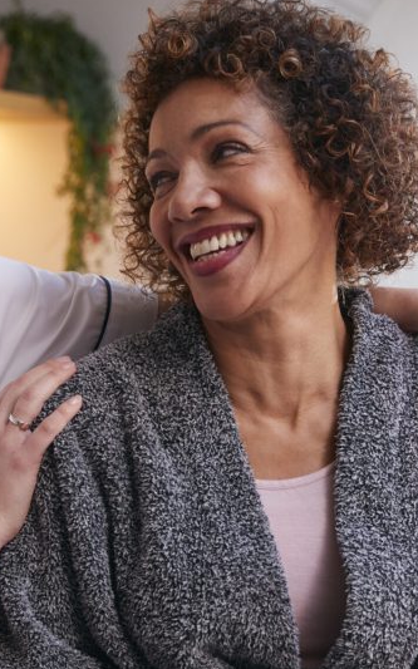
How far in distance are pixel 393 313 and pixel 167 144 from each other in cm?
39

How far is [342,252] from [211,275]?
0.25 meters

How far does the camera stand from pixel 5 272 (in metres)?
1.44

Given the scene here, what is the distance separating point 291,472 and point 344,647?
22 cm

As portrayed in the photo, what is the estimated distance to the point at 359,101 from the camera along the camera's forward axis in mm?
1389

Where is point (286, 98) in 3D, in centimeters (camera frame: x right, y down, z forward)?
(9, -27, 135)

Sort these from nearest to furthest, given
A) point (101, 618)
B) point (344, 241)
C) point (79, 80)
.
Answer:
point (101, 618) → point (344, 241) → point (79, 80)

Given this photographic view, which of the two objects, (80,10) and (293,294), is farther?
(80,10)

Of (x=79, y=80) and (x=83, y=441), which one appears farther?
(x=79, y=80)

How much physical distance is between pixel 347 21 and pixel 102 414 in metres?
0.56

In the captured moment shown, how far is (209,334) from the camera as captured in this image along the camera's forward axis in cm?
141

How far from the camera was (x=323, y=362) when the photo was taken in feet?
4.60

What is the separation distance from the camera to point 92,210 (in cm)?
357

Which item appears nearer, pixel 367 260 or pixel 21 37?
pixel 367 260

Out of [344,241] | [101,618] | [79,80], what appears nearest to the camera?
[101,618]

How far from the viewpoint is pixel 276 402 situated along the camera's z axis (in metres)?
1.38

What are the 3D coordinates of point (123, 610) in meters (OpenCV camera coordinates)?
(-0.09, 0.29, 1.24)

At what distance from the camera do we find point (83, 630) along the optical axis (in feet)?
4.12

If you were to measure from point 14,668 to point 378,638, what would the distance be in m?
0.38

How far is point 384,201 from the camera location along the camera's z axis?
1.42 m

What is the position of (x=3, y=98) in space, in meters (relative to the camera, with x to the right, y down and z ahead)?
(-0.58, -0.66, 3.33)

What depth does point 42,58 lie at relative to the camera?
11.4 feet

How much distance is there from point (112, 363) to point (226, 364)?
14 cm
